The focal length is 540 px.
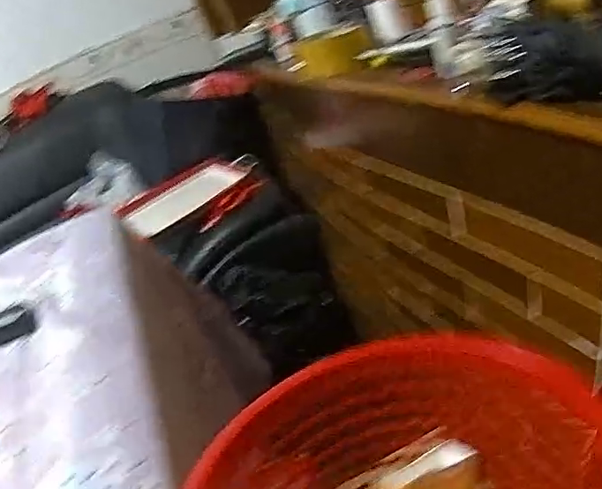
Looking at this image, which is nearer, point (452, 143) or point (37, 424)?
point (37, 424)

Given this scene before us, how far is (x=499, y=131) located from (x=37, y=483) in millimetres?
466

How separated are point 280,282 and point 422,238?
0.461m

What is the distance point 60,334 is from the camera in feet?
1.526

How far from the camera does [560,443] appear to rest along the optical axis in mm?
237

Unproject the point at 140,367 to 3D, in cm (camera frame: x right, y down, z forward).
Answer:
(-12.2, 9.3, 39.5)

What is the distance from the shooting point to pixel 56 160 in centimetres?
145.6

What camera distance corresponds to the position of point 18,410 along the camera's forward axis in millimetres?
384

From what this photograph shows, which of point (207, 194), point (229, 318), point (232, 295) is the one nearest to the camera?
point (229, 318)

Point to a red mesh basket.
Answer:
(575, 406)

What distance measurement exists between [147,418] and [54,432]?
0.076 meters

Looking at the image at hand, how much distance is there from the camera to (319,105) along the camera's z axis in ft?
2.566

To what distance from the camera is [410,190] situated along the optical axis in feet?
2.137

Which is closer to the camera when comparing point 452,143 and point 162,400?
point 162,400

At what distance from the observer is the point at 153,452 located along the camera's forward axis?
30.9 centimetres

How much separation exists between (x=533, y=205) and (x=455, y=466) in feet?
0.915

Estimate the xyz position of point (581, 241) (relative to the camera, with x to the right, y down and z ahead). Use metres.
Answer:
(0.245, -0.016, 0.429)

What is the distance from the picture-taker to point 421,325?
773 millimetres
